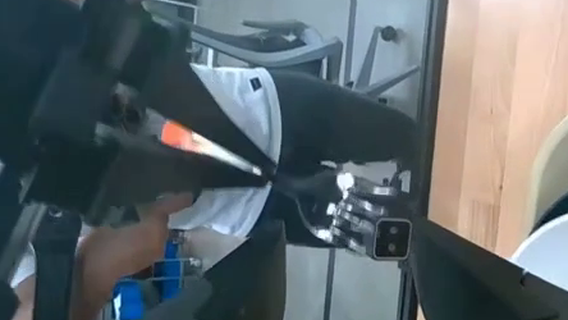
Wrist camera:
Estimate depth: pixel x=503, y=101. Reply in plain English.
Answer: The depth is 35.3 cm.
Estimate depth: pixel x=104, y=23. Reply in plain English.
Answer: The depth is 14.2 cm.
Estimate depth: pixel x=360, y=13. Reply in plain English.
Answer: The depth is 198.8 cm.
Estimate depth: pixel x=334, y=45. Reply in plain English.
Answer: The depth is 147.7 cm.
Estimate depth: pixel x=540, y=60. Reply in plain English.
Answer: The depth is 32.0 cm.
Estimate depth: pixel x=102, y=16. Reply in plain English.
Answer: The depth is 14.2 cm.
How far does the camera sit from pixel x=220, y=179? Reply in plain English.
Answer: 17.5 cm.
